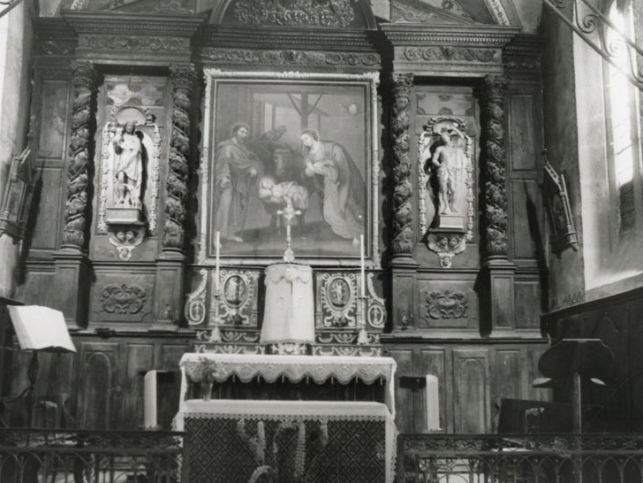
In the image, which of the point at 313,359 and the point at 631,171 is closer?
the point at 313,359

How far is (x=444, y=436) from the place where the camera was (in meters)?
4.93

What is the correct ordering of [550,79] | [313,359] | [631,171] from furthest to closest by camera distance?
[550,79], [631,171], [313,359]

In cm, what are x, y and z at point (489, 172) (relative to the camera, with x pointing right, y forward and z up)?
(196, 1056, 80)

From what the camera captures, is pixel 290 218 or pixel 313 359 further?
pixel 290 218

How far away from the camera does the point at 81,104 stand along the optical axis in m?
10.4

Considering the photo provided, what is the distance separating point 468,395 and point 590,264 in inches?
77.6

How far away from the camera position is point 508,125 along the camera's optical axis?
10885 millimetres

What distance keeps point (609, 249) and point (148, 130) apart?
5.38 m

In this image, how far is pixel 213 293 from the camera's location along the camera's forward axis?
32.6 feet

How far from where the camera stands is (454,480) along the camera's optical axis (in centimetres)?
913

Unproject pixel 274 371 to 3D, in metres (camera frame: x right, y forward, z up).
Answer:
(-0.39, 7.42, -1.06)

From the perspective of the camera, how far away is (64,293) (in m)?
9.92

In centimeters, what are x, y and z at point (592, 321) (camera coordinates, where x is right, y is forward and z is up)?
(270, 905, -80)

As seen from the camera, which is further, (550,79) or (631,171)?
(550,79)

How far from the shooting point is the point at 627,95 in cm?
929

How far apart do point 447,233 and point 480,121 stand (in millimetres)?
1454

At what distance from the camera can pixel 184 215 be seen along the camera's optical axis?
34.1ft

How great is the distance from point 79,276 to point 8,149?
1.61m

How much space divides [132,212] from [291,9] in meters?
3.16

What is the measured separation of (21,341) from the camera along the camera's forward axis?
23.9 ft

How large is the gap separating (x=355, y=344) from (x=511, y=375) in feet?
5.98

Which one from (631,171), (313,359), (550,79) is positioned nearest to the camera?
(313,359)
